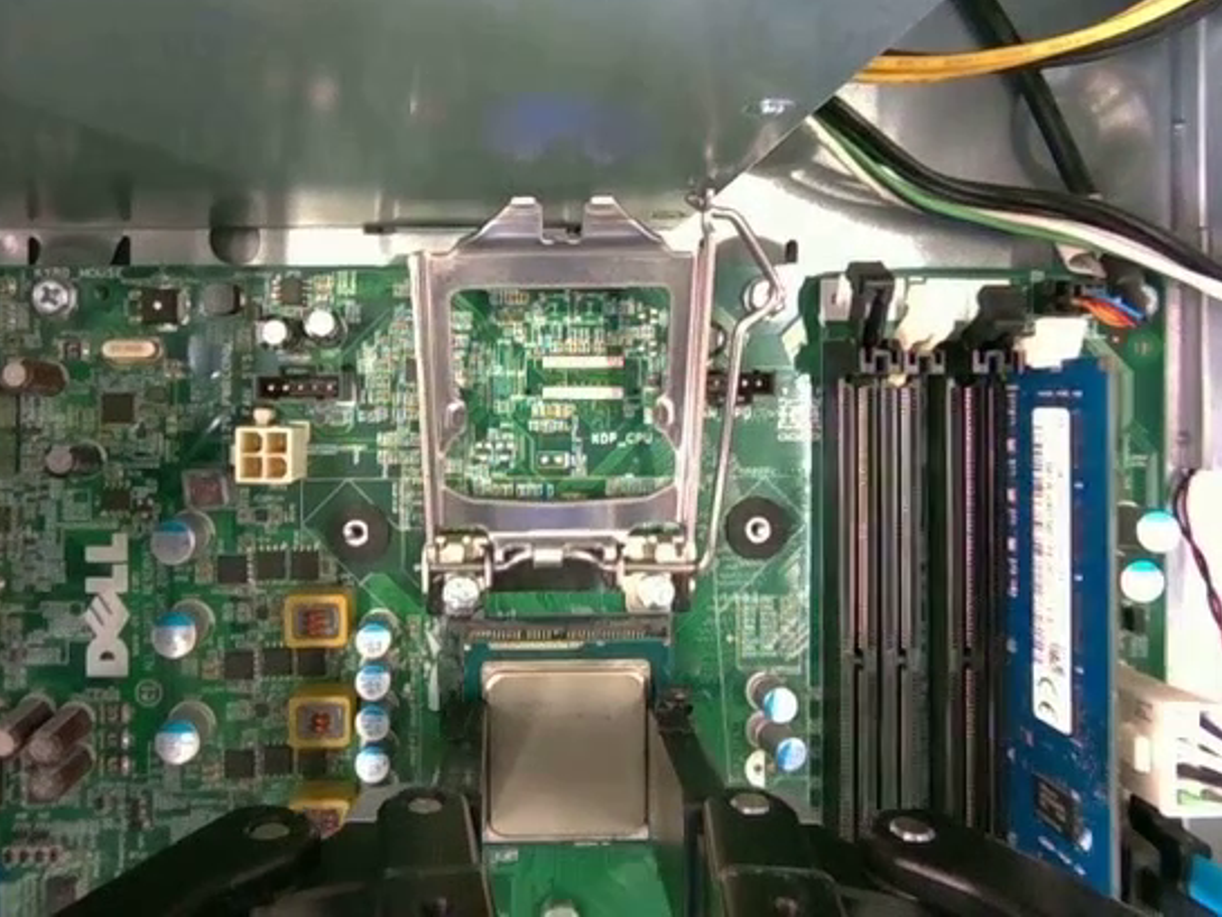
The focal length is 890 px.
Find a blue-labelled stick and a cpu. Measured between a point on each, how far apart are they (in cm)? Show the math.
Blue-labelled stick: pixel (1057, 559), depth ≈ 14.7 cm
Cpu: pixel (568, 745), depth ≈ 15.4 cm
Offset across the image ≈ 8.8 cm
Depth offset = 15.4 − 14.7 = 0.7 cm
Total distance = √(offset across the image² + depth offset²) = √(8.8² + 0.7²) = 8.8 cm
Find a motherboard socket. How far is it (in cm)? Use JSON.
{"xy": [563, 633], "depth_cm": 15.8}
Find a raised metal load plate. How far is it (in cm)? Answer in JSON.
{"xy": [563, 404], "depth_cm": 16.7}
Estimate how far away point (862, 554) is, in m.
0.166
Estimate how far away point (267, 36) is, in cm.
8.1
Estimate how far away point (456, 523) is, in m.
0.162
